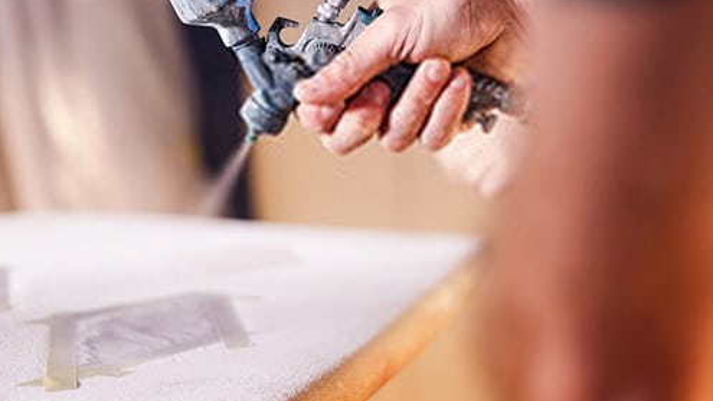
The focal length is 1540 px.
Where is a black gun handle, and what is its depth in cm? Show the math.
Pixel: (480, 95)
Endpoints: (379, 75), (525, 108)
Size in the image = √((525 - 379)² + (108 - 75)²) = 150 px
True size ≈ 8.4 cm
Distance from the camera = focal length · true size / size in the image = 1540 · 8.4 / 150 = 86.2 cm
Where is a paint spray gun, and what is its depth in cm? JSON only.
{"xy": [226, 5], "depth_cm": 82.1}
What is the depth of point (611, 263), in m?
0.544
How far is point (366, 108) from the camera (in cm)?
87.6
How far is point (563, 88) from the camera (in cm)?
54.7
